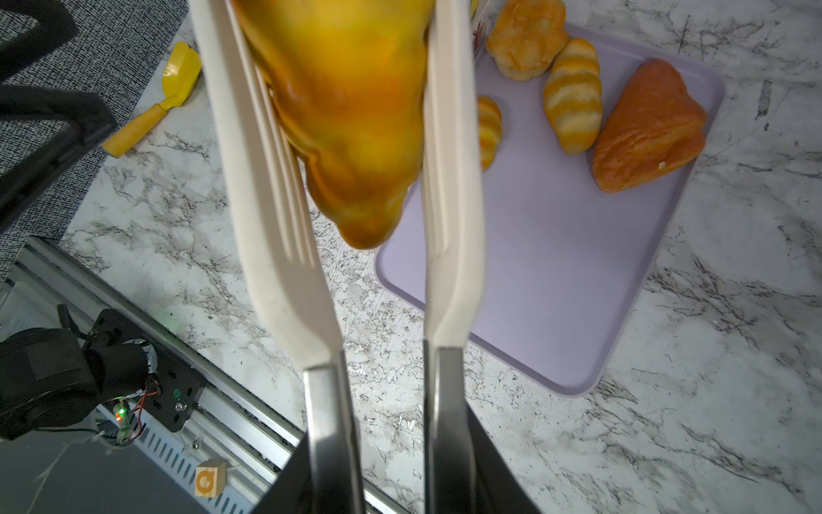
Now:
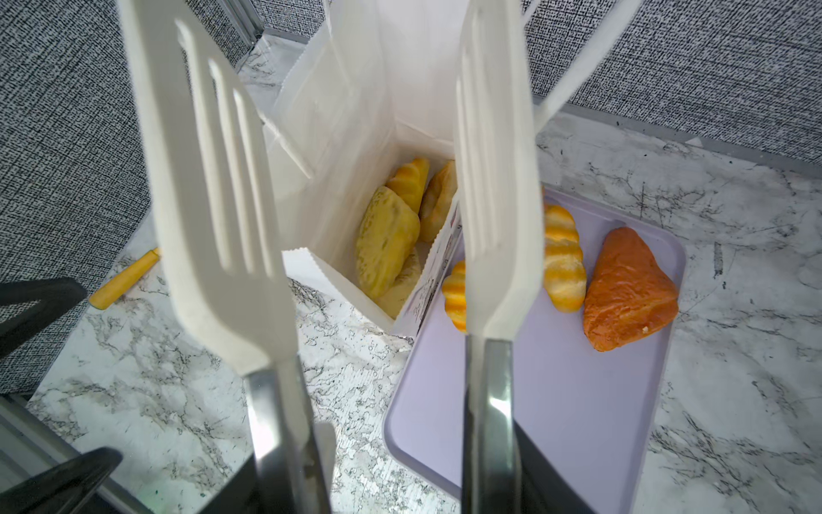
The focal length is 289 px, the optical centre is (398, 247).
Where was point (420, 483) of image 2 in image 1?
[408, 313]
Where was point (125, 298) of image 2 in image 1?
[136, 152]
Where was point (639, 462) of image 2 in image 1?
[633, 296]
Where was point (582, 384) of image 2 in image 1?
[583, 227]
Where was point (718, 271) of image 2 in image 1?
[762, 112]
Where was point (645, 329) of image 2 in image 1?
[662, 165]
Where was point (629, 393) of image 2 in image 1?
[633, 235]
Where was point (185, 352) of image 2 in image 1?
[192, 199]
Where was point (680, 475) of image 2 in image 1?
[677, 313]
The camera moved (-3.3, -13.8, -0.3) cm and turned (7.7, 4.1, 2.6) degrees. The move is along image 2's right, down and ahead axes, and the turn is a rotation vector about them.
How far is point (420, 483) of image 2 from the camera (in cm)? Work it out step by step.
Match in image 1: (408, 313)
Lens distortion: small, but non-square pixels can throw off triangulation
Estimated depth ≈ 33.7 cm
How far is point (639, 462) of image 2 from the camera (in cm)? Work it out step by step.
Match in image 1: (633, 296)
Lens distortion: small, but non-square pixels can throw off triangulation
Estimated depth ≈ 30.7 cm
